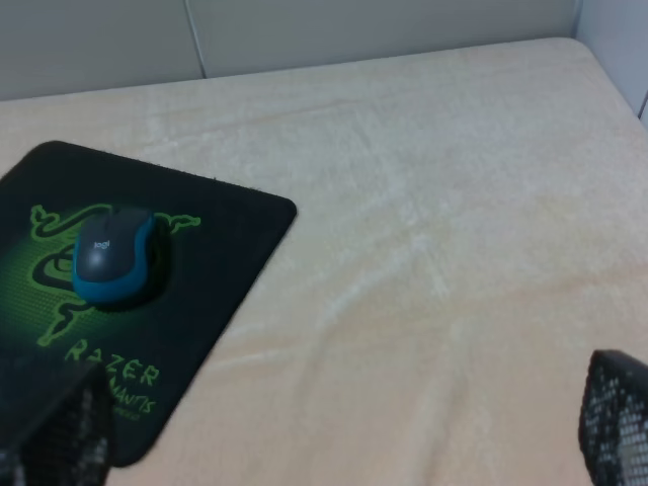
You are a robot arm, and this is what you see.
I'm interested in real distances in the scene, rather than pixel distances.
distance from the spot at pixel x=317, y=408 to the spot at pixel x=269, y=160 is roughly 10.3 in
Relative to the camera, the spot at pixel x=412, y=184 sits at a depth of 21.1 in.
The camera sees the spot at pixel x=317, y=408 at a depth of 15.7 in.
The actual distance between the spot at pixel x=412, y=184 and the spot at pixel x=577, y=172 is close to 5.6 in.
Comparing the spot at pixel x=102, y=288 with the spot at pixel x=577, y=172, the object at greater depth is the spot at pixel x=577, y=172.
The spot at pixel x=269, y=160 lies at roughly 22.6 in from the camera.
